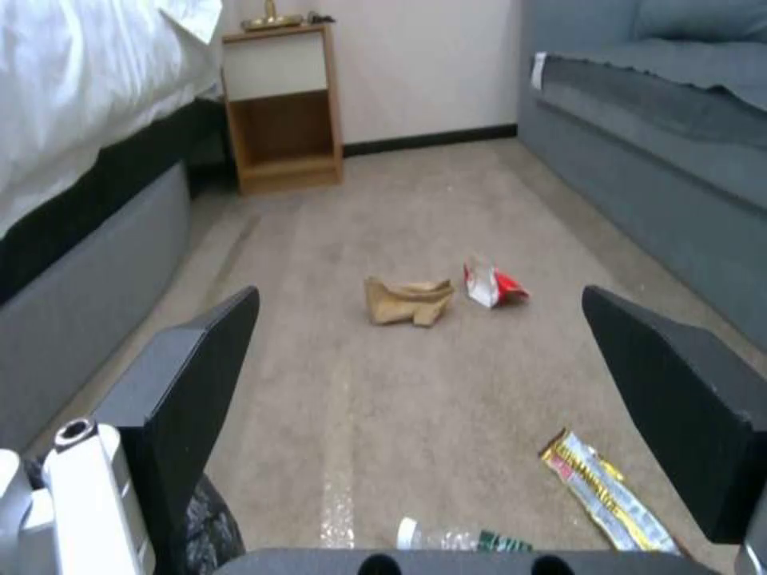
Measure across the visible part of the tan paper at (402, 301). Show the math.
Actual size ≈ 17.1 cm
Opposite edges: (366, 301), (448, 303)
Size in pixels = √((448 − 366)² + (303 − 301)²) = 82 px
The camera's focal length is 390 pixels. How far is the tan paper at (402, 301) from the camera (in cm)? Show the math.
Depth = focal length × actual size ÷ size in pixels = 390 × 17.1 ÷ 82 = 81.3 cm
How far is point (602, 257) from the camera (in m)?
0.942
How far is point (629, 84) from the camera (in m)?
0.921
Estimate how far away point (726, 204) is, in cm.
68.0
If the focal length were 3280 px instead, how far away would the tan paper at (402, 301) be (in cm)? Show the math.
Depth = focal length × actual size ÷ size in pixels = 3280 × 17.1 ÷ 82 = 684.0 cm
